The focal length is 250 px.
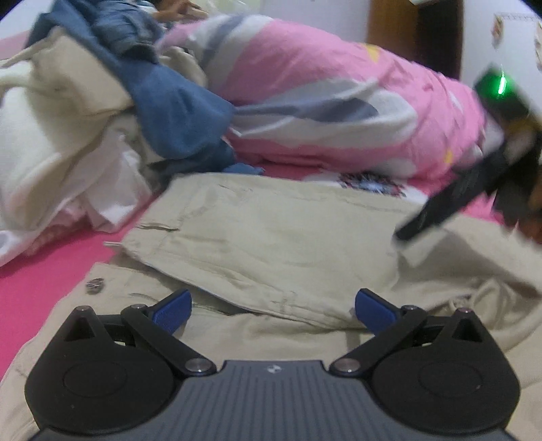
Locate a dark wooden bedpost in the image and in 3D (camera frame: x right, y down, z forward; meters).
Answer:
(413, 34), at (1.421, -1.999, 1.699)

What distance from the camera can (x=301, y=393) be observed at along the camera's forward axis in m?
0.052

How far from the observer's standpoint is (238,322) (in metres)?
0.144

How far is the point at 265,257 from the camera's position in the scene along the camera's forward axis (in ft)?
0.682

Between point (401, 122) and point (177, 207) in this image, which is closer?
point (177, 207)

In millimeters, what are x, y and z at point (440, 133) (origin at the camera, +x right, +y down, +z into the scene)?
(362, -209, 435)

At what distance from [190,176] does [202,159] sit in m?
0.034

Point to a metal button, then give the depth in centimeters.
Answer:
(95, 284), 14.8 centimeters

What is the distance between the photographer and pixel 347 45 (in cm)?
38.6

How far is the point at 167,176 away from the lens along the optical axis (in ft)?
1.076

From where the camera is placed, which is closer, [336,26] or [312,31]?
[312,31]

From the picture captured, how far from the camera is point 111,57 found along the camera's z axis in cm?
16.4

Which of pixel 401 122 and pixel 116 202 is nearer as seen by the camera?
pixel 116 202

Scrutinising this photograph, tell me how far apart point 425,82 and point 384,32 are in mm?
1989

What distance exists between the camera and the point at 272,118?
367 mm

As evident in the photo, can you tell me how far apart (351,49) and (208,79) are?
28.1 centimetres

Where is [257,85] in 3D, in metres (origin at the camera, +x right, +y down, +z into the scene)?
(-0.029, -0.242, 0.376)

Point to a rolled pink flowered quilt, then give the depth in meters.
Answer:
[339, 102], 0.350 meters

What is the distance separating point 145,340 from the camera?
0.229 feet

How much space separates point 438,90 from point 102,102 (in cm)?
71.4
